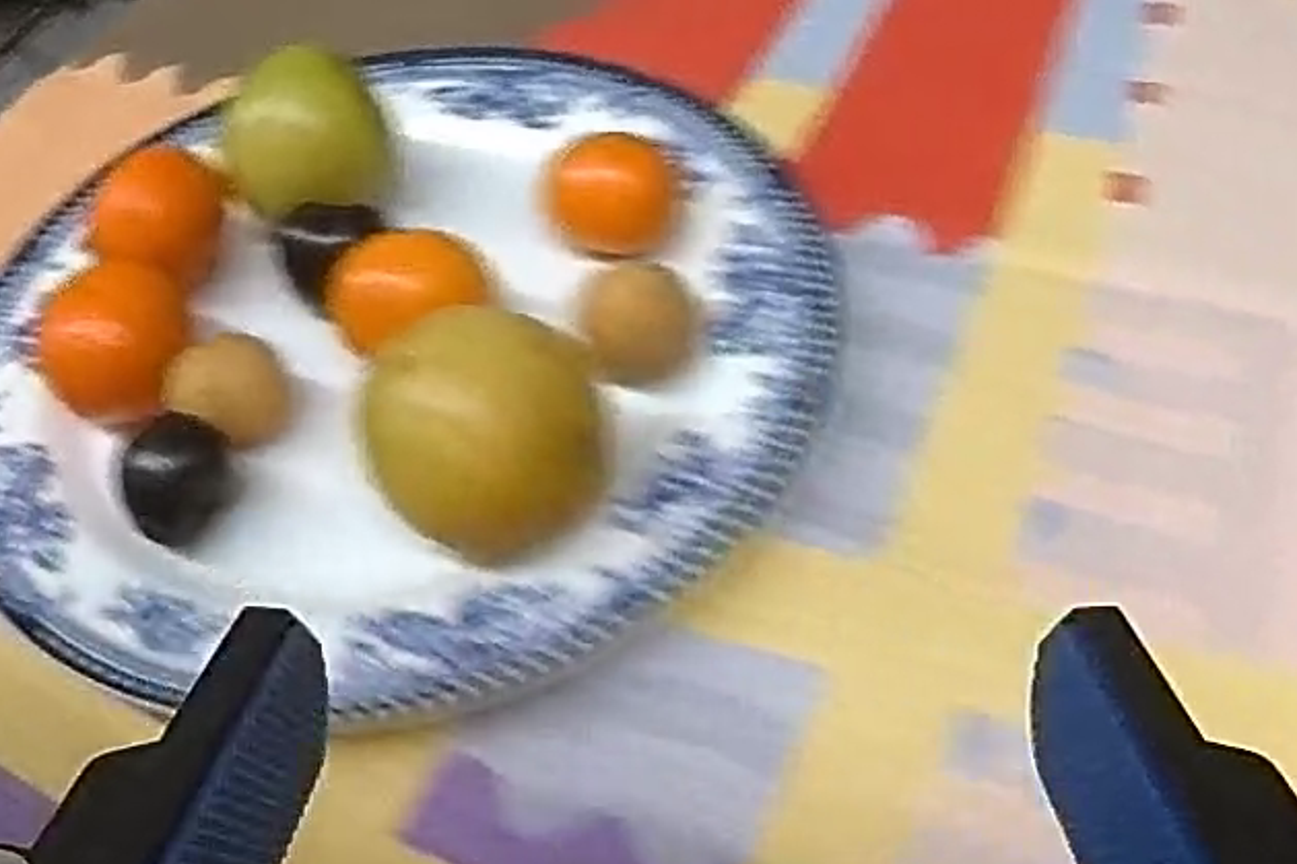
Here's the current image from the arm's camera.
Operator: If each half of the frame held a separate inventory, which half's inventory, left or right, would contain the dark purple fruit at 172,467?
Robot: left
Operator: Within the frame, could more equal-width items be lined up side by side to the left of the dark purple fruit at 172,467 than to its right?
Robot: no
